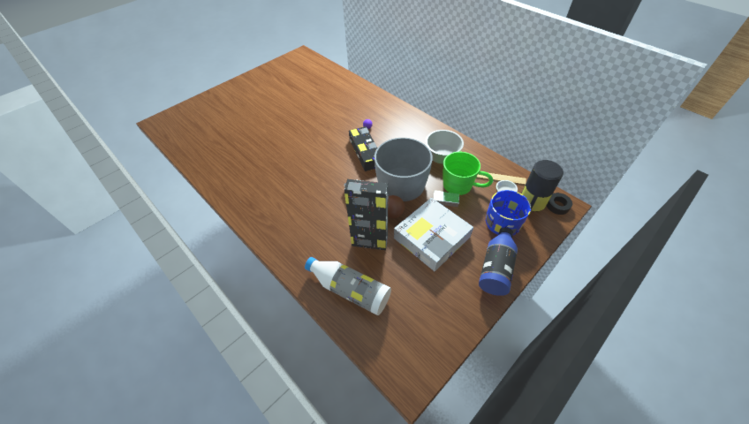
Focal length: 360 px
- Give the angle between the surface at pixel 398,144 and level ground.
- 88 deg
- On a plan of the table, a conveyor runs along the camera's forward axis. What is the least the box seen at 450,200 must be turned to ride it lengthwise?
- 77 deg
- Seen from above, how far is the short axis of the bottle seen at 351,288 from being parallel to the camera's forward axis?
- 29 deg
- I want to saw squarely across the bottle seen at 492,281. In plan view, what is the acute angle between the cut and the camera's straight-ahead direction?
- 68 deg
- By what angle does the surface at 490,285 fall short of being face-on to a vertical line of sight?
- 90 deg
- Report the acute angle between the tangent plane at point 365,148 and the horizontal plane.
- 0 deg
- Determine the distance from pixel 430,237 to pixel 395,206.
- 11.5 cm
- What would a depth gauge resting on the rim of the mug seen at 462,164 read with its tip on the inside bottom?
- 7.3 cm
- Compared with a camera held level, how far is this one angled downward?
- 52 deg
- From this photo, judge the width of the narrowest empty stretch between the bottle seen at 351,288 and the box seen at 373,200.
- 6.9 cm
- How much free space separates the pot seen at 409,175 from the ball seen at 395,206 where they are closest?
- 1.0 cm
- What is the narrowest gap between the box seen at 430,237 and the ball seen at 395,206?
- 2.5 cm
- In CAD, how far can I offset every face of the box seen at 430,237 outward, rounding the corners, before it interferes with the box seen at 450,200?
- 1.6 cm
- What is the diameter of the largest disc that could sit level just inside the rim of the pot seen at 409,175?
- 13.5 cm
